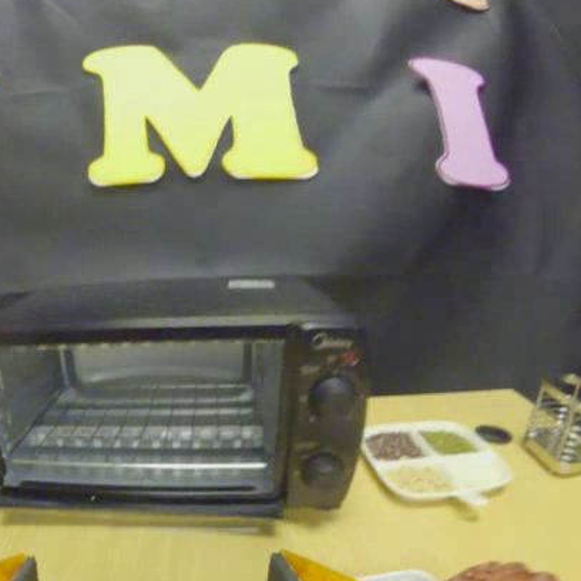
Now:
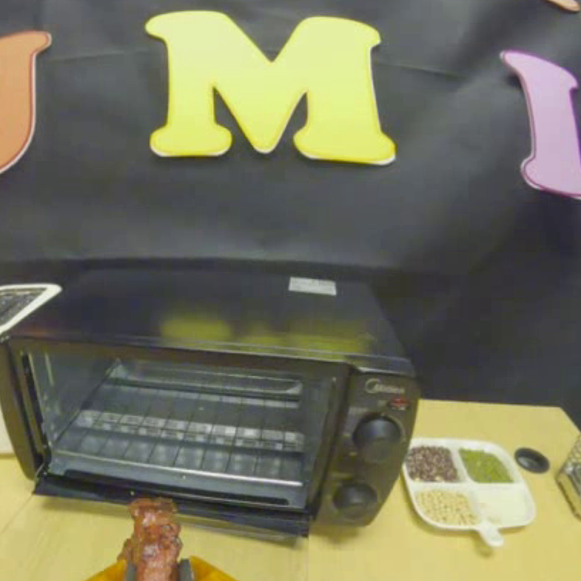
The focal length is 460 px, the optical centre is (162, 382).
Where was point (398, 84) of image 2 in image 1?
[315, 102]
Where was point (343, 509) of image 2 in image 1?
[314, 482]
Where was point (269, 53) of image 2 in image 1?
[197, 82]
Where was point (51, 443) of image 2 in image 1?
[5, 454]
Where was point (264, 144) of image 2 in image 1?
[194, 168]
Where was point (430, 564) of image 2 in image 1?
[415, 535]
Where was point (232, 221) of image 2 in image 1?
[167, 243]
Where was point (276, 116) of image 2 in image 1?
[205, 141]
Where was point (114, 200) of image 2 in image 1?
[53, 230]
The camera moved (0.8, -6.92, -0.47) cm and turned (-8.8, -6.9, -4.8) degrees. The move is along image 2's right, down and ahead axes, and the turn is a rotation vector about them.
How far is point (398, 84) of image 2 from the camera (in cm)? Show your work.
Match in image 1: (315, 102)
Lens distortion: too large to triangulate
Depth ≈ 46.4 cm
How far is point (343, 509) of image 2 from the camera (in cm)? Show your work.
Match in image 1: (314, 482)
Lens distortion: too large to triangulate
Depth ≈ 35.1 cm
